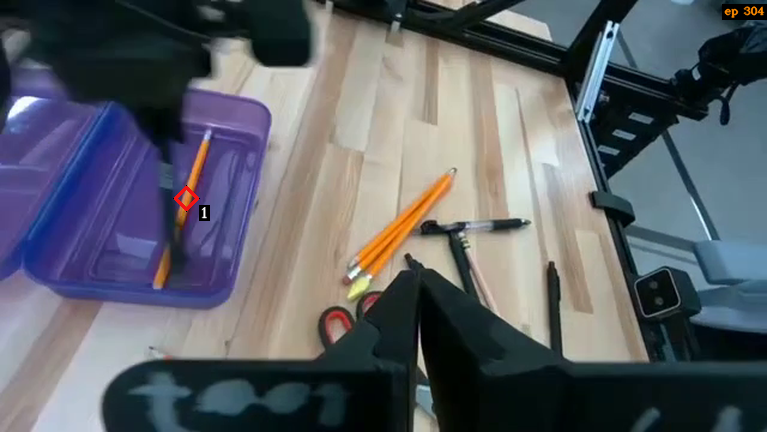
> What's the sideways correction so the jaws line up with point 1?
Approximately 19.2 cm left.
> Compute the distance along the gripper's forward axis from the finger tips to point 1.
Estimated 23.8 cm.
